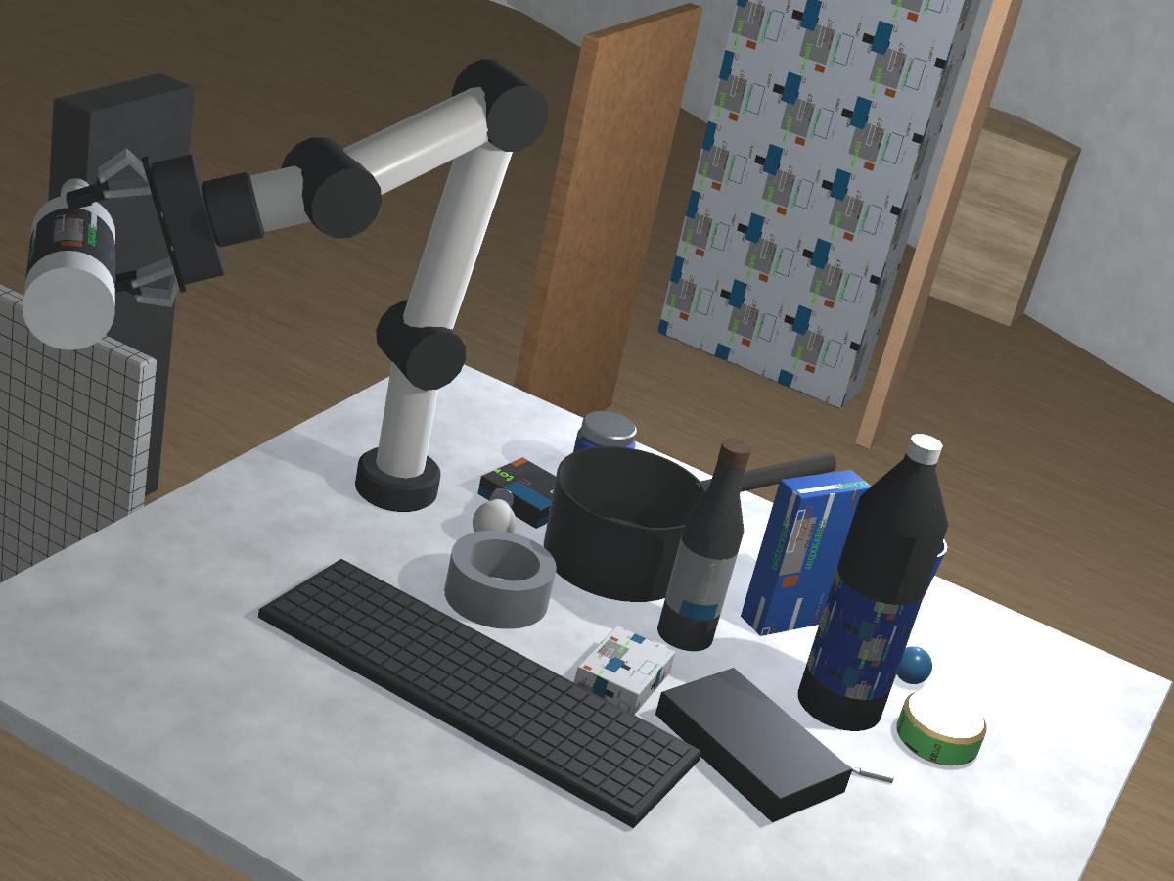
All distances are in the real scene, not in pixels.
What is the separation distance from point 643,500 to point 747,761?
0.443 m

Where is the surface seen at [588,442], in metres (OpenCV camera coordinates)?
(0.002, 0.003, 1.996)

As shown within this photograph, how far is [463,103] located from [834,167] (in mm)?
2464

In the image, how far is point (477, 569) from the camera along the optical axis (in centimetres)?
184.8

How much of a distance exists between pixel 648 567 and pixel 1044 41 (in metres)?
3.500

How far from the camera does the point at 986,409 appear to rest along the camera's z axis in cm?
444.6

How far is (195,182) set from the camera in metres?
1.596

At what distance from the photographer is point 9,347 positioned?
2.476 m

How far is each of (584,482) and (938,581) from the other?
435 millimetres

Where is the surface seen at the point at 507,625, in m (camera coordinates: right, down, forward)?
(-0.081, 0.188, 1.781)

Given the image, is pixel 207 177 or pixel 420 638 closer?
pixel 420 638

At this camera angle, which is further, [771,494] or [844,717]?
[771,494]

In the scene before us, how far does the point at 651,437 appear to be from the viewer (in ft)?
12.984

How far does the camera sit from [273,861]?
1.433 meters

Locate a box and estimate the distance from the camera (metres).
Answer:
(753, 744), 1.649 metres

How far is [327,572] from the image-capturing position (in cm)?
177.9

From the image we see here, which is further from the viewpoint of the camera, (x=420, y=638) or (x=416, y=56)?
(x=416, y=56)

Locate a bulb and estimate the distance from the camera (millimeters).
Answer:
[496,513], 1891 millimeters

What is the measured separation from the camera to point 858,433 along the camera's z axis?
4184 mm
